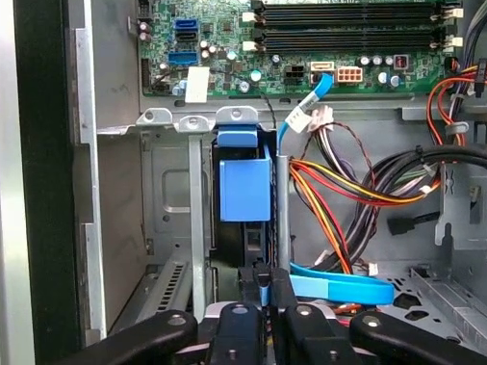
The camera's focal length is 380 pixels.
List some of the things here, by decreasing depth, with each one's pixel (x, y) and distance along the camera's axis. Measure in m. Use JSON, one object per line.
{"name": "white cable connector", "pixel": [372, 270], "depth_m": 0.314}
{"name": "white cable connector", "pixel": [321, 116], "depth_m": 0.296}
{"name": "black RAM slot", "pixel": [306, 15], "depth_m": 0.287}
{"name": "black RAM slot", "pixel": [394, 40], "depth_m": 0.286}
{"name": "blue plastic latch", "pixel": [336, 287], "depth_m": 0.162}
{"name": "blue plastic latch", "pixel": [244, 184], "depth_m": 0.160}
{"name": "blue plastic latch", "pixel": [228, 136], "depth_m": 0.154}

